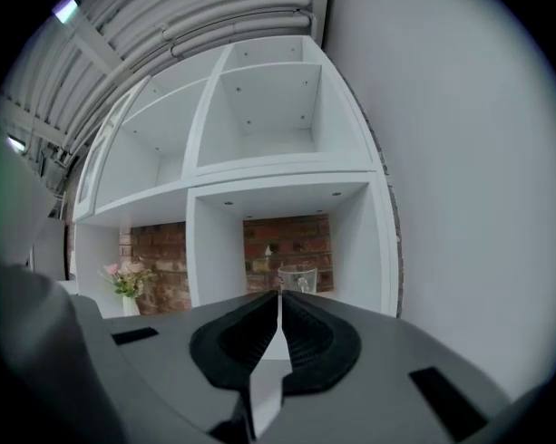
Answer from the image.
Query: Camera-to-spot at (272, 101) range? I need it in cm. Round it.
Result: 34 centimeters.
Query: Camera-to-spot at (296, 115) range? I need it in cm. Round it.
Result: 40 centimeters.
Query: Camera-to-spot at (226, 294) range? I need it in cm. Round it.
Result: 25 centimeters.
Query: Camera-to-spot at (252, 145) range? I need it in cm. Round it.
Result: 46 centimeters.
